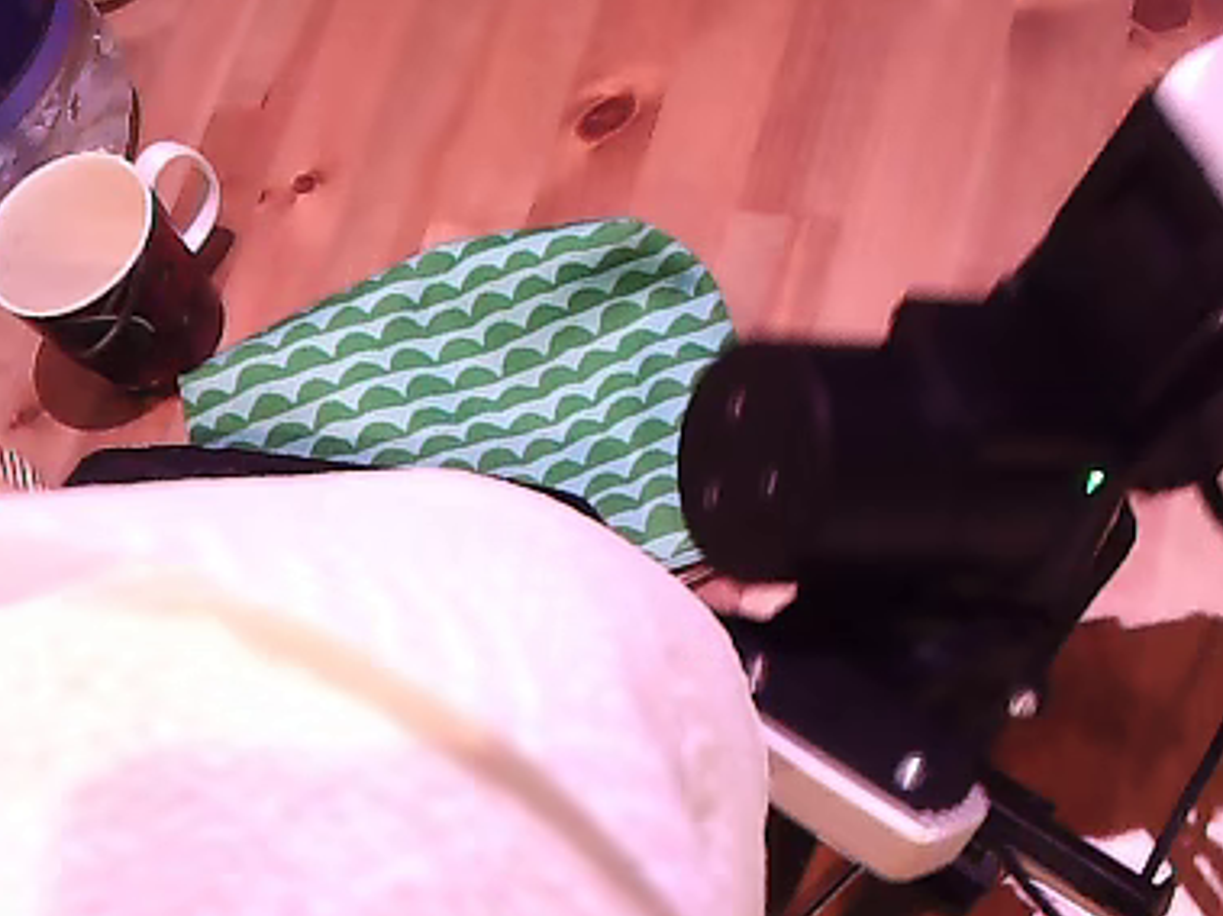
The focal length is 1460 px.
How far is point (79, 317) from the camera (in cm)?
61.2
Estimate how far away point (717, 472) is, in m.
0.365
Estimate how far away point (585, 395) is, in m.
0.585
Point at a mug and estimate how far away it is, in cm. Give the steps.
Location: (82, 253)
Edges: (98, 154), (103, 377)
Apparent size = √((103 − 98)² + (377 − 154)²) = 223 px
True size ≈ 9.4 cm
Distance = focal length × true size ÷ apparent size = 1460 × 9.4 ÷ 223 = 61.5 cm
